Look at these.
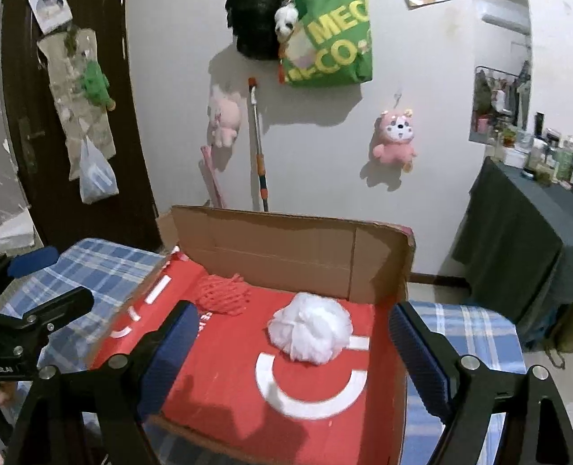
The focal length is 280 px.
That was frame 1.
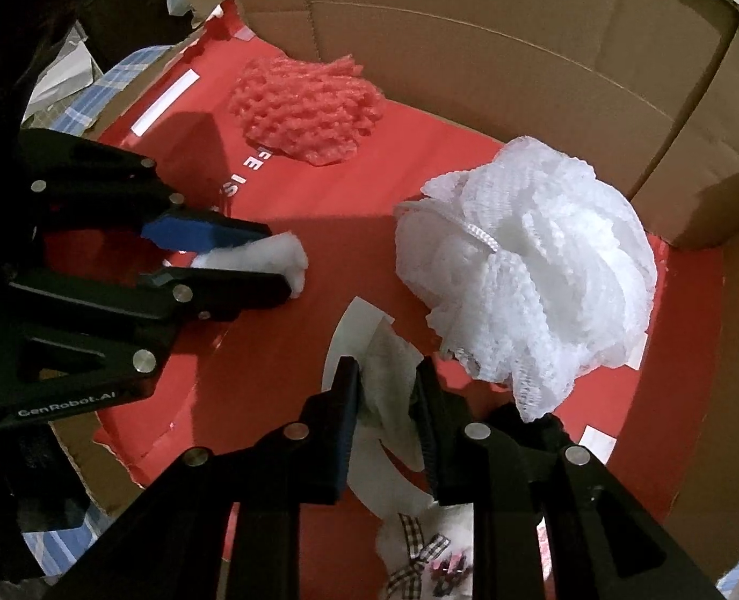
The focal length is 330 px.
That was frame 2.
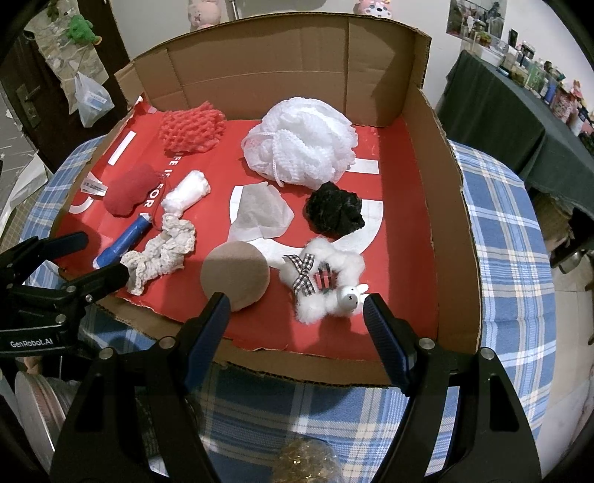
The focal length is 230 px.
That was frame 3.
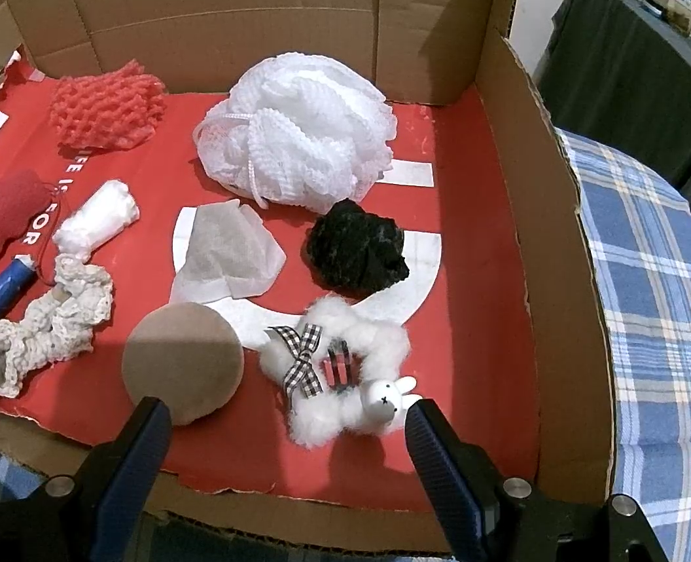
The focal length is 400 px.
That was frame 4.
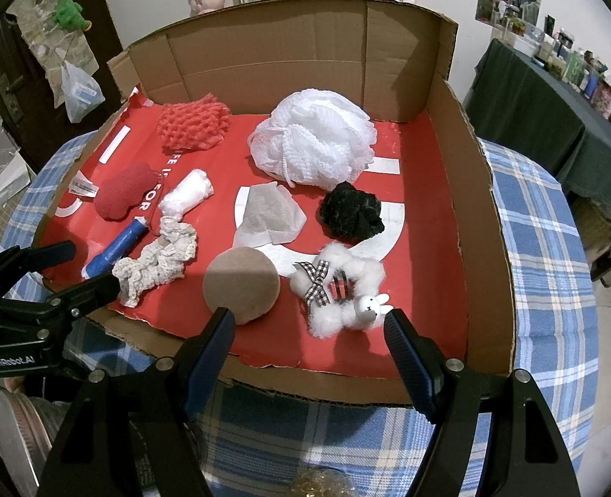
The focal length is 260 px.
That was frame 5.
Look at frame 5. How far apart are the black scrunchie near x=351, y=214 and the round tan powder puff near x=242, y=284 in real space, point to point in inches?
3.3 inches or so.
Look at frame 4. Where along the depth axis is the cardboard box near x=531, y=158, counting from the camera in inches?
I'd estimate 6.2 inches.
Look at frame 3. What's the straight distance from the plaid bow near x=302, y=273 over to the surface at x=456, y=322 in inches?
About 4.0 inches, straight-line.
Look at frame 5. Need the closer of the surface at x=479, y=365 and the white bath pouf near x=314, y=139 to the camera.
Should be the surface at x=479, y=365.
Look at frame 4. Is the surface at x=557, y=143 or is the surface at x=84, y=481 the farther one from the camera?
The surface at x=557, y=143.
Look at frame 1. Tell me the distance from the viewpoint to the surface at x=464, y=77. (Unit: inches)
32.0 inches from the camera.
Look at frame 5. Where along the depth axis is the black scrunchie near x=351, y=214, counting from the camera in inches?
Somewhere near 6.3 inches.
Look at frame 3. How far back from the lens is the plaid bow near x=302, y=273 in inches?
6.0 inches from the camera.
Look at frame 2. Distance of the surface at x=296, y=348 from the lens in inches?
Looks like 5.4 inches.
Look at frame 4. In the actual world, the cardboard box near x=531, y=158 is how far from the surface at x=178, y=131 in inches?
Around 8.5 inches.
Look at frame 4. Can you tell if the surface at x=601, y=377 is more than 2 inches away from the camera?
Yes.
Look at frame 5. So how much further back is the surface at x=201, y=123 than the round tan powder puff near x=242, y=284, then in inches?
Around 2.2 inches, I think.
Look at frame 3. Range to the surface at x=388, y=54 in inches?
Estimated at 6.4 inches.
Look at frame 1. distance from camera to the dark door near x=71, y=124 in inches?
About 36.4 inches.
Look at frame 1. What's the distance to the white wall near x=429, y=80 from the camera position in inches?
It's 34.5 inches away.
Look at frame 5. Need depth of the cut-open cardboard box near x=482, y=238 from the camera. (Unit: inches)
Somewhere near 4.4 inches.
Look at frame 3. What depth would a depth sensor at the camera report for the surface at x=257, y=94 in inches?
Depth: 9.3 inches.
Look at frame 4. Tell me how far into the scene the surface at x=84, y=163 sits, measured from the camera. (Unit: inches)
Somewhere near 9.1 inches.
